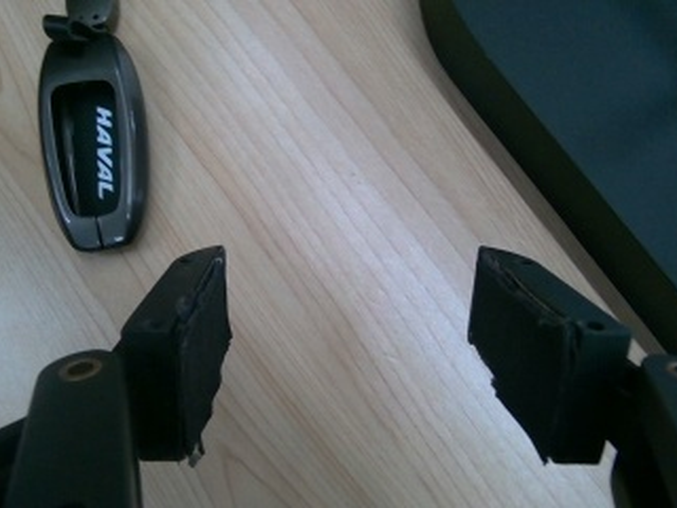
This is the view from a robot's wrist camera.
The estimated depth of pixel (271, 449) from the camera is 17.6 cm.
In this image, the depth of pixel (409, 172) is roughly 19.7 cm.
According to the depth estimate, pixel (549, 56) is 20.9 cm from the camera.
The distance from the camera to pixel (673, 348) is 18.8 cm.
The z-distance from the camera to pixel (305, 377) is 18.1 cm.
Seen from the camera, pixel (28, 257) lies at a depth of 18.0 cm.
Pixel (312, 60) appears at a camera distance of 20.2 cm.
